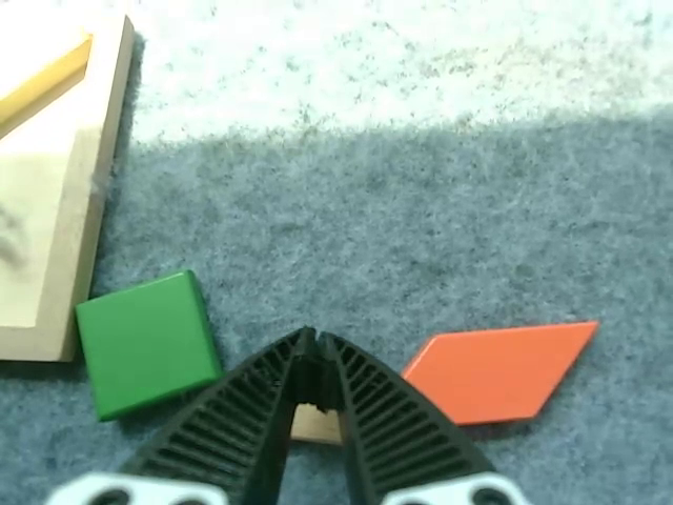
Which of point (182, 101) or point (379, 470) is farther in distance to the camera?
point (182, 101)

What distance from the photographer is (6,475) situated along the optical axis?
0.14 metres

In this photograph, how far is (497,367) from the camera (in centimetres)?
13.4

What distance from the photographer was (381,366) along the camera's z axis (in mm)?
108

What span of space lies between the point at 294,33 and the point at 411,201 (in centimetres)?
7.7

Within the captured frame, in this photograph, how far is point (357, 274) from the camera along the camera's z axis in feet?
0.49

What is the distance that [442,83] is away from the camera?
168mm

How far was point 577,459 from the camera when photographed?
136mm

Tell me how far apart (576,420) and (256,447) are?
0.10 meters

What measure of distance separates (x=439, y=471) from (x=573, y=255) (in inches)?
3.82

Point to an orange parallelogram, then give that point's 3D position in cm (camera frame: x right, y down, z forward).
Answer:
[498, 369], at (4.2, 3.3, 13.4)

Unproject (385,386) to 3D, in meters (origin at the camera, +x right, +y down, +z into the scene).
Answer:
(0.008, 0.029, 0.103)

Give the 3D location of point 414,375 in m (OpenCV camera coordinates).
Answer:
(0.019, 0.034, 0.134)

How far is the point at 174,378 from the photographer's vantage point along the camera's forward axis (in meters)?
0.13

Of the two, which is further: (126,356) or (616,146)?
(616,146)

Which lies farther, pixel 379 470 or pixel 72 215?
pixel 72 215

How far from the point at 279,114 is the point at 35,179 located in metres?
0.08

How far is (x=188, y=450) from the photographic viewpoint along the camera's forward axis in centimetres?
8.4

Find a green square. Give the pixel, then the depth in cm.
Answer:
[146,343], 13.6 cm
